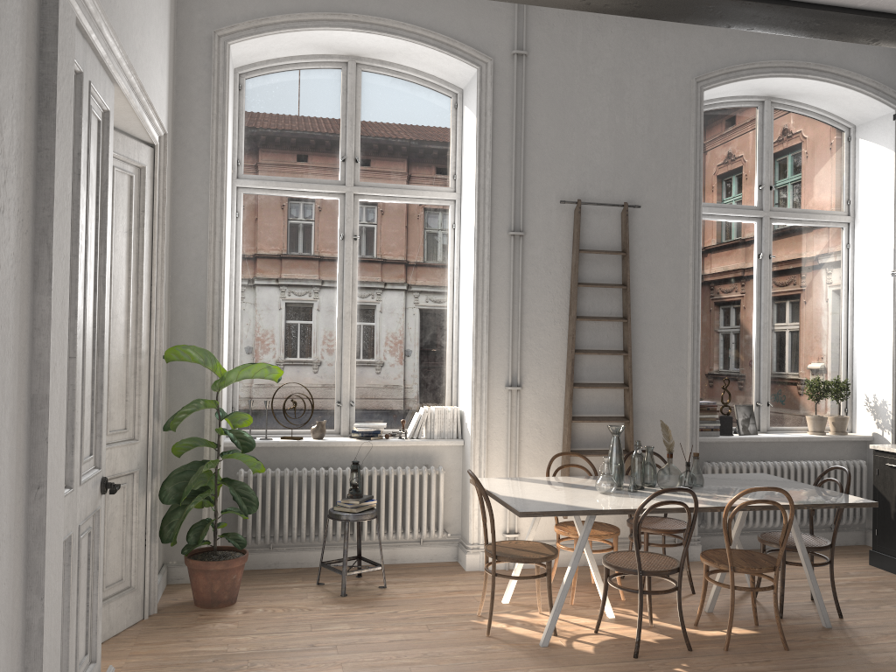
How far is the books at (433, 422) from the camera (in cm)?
605.6
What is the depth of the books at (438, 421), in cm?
609.0
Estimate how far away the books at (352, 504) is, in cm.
537.3
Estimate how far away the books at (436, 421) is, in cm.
606.9
